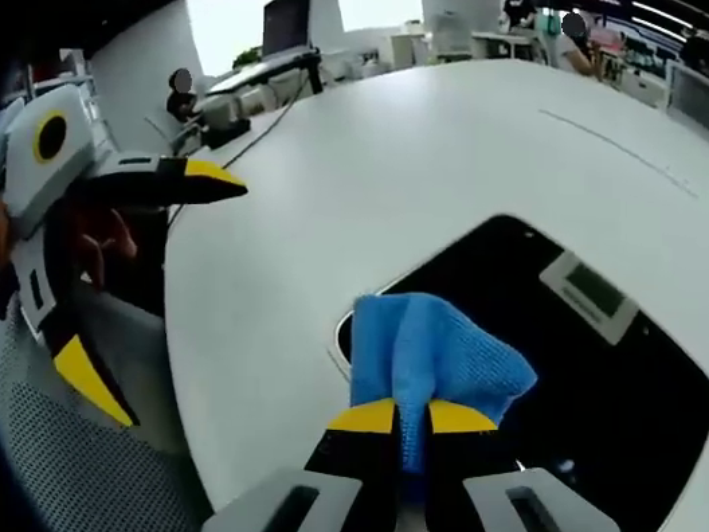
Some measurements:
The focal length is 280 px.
Of the surface at 590,313 and the surface at 587,121, the more remote from the camera is the surface at 587,121.
Between the surface at 258,384 and the cloth at 433,349, the one that lies farther from the camera is the surface at 258,384.
Taking the surface at 230,343 as the reference, the surface at 294,42 is farther away by 42.6 centimeters.
How much farther the surface at 449,54 is than the surface at 565,266 from the camera: 237.1 centimeters.
